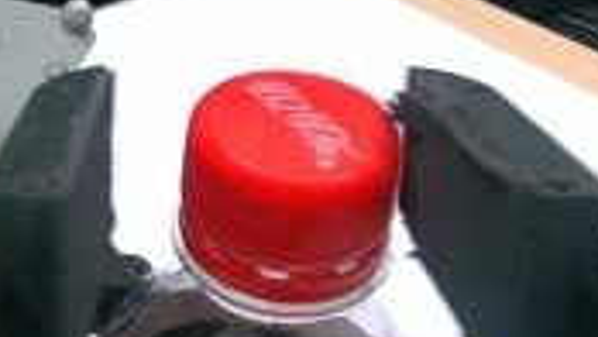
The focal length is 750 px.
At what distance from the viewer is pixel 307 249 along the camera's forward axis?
0.099 meters

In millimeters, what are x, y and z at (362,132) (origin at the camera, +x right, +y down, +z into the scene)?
(7, -4, 90)

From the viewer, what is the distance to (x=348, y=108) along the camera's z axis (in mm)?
93

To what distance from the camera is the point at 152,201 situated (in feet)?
1.257

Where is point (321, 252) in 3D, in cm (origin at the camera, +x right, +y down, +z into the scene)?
(0.2, 1.1, 10.0)

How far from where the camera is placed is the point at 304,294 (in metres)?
0.102

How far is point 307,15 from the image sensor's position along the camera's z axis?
0.557 meters

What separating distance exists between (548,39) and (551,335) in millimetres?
554

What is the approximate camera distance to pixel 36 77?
10.8cm

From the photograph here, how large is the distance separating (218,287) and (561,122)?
43.2 centimetres

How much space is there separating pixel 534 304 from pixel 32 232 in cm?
4.8

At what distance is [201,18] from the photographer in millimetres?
530

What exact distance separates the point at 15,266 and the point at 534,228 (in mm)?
48

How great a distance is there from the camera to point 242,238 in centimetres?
9.9

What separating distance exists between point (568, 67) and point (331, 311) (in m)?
0.508

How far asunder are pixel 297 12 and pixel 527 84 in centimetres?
16.8

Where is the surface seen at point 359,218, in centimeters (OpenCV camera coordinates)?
(0.7, 0.6, 9.0)

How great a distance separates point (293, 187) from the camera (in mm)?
96
